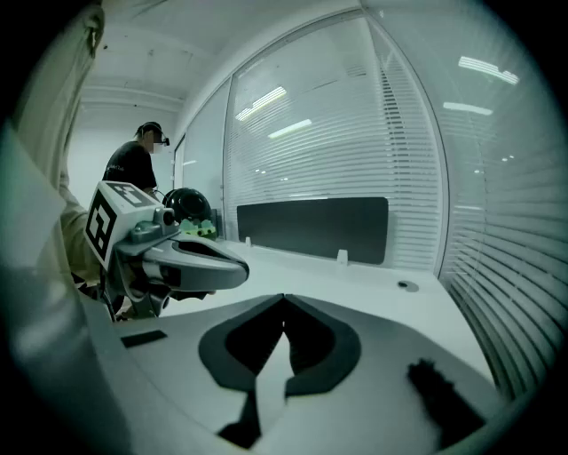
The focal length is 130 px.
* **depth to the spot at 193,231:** 68 cm.
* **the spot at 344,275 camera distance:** 41 cm.
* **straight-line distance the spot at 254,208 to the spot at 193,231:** 37 cm.
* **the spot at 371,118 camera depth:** 39 cm.
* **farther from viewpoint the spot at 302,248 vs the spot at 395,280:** The spot at 302,248.
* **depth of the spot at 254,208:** 74 cm.
